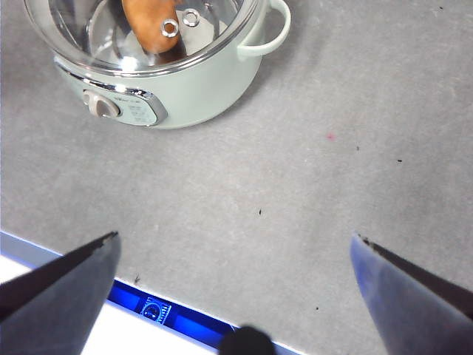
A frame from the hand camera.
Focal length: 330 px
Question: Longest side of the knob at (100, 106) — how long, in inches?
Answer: 1.6

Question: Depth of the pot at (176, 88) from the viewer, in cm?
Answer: 32.9

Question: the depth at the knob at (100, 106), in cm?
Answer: 34.6

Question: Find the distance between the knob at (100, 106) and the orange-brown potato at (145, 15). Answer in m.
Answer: 0.110

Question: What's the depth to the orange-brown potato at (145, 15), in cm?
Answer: 36.0

